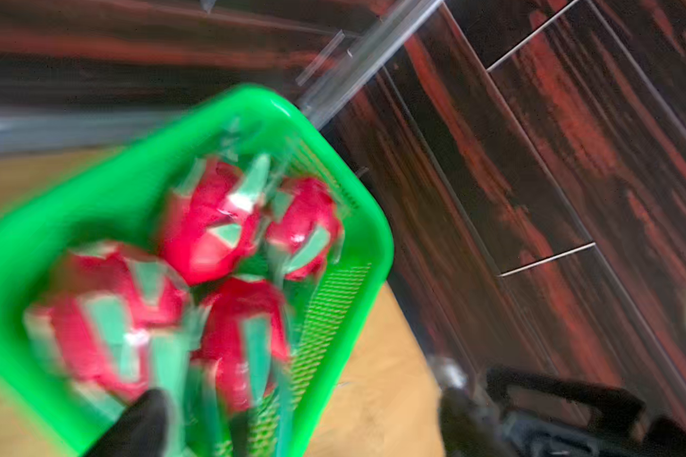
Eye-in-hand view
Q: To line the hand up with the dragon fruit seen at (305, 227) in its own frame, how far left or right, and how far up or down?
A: right: 1.2 cm and down: 10.3 cm
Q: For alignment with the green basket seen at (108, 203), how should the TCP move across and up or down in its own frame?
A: left: 14.5 cm and down: 3.6 cm
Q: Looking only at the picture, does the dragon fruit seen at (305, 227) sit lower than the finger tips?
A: no
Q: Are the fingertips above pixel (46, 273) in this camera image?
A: no
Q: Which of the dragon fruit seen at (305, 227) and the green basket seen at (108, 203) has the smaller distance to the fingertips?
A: the green basket
